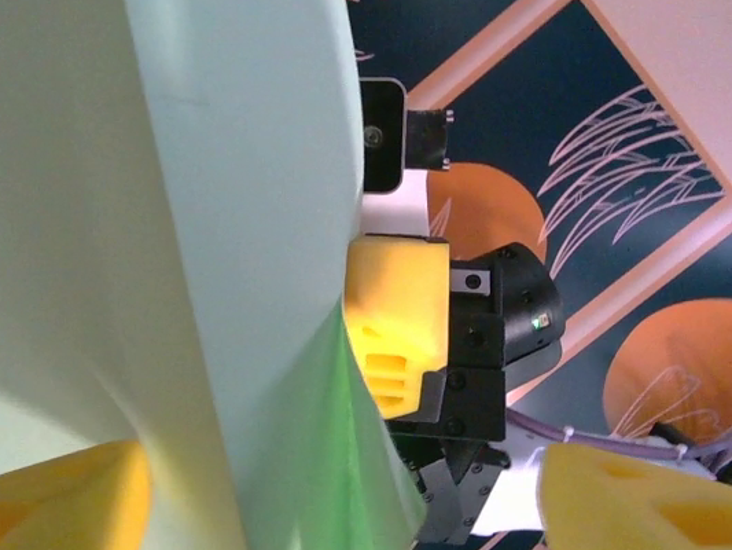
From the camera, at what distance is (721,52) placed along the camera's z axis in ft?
1.809

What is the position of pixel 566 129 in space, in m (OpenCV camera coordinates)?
(0.209, -0.152, 0.580)

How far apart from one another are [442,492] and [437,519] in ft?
0.049

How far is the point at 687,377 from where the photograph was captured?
0.596m

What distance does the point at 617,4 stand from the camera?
0.559m

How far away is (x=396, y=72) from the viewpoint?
0.600m

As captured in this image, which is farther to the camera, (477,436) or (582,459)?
(477,436)

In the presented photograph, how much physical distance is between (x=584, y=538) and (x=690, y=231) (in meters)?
0.589

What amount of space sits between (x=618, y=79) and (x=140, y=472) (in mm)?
611

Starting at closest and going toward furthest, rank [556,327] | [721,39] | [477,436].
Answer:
[477,436]
[556,327]
[721,39]

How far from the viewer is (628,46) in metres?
0.564

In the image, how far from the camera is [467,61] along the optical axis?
1.919 ft

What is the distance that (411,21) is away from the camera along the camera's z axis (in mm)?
592

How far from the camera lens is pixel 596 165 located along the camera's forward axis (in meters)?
0.581

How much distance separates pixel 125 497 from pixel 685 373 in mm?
641

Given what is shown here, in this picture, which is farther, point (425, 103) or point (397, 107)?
point (425, 103)

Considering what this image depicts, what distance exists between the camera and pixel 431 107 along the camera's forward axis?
23.45 inches

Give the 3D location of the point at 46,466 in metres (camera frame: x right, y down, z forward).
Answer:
(-0.047, 0.028, 0.077)

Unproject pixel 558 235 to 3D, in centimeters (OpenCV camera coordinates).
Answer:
(20.5, -4.2, 59.3)

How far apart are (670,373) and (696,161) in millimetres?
223

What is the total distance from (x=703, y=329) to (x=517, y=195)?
0.240 m

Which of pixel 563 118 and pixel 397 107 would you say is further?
pixel 563 118

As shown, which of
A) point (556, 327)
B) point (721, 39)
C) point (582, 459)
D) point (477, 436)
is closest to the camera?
point (582, 459)
